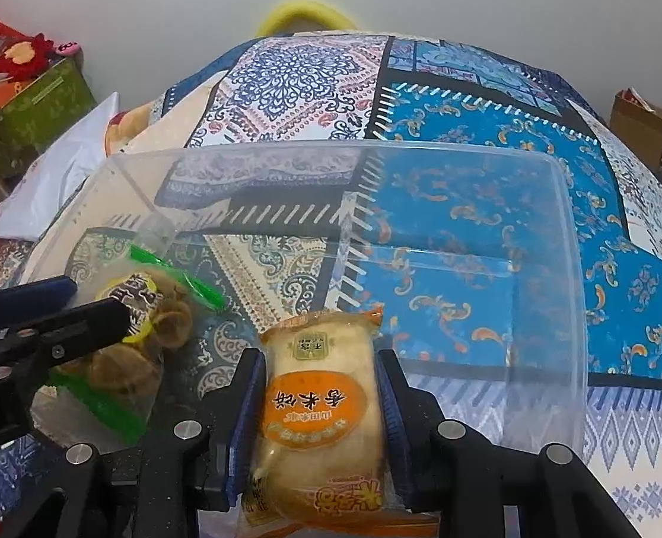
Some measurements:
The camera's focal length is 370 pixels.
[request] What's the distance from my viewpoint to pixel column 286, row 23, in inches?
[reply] approximately 38.4 inches
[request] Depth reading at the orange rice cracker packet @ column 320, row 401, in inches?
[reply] approximately 3.8 inches
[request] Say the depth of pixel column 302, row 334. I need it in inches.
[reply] approximately 4.5 inches
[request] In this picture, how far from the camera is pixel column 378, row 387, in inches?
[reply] approximately 4.0 inches
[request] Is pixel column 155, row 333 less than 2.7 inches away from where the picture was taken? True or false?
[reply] false
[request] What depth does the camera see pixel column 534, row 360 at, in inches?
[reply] approximately 6.0 inches
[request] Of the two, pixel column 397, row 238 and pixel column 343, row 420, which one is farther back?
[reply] pixel column 397, row 238
